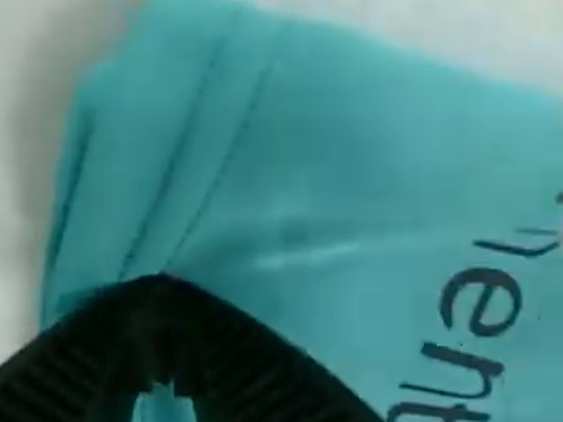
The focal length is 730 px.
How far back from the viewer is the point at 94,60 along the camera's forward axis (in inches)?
3.98

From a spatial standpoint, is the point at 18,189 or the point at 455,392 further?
the point at 455,392

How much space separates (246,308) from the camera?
0.123 m

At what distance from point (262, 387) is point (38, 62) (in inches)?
2.16

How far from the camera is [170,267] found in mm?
118

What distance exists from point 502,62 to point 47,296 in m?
0.078

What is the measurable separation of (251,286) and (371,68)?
0.132 ft

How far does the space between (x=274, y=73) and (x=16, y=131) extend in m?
0.039

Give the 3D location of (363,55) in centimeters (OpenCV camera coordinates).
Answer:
(1.2, -2.2, 10.7)

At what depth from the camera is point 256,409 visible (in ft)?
0.319

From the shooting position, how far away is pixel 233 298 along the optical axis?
0.401 feet

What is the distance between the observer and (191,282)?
0.395 feet

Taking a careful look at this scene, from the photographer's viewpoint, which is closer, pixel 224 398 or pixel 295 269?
pixel 224 398

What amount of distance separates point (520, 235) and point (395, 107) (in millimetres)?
30

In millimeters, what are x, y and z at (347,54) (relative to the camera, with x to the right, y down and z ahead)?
(9, -23, 106)

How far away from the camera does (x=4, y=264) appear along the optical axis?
11.2cm

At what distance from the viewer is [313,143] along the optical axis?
0.368 ft

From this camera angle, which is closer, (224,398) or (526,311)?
(224,398)

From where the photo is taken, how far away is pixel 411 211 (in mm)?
118

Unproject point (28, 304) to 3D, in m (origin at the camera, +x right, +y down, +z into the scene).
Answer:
(-0.041, 0.015, 0.116)

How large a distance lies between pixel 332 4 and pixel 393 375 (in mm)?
64
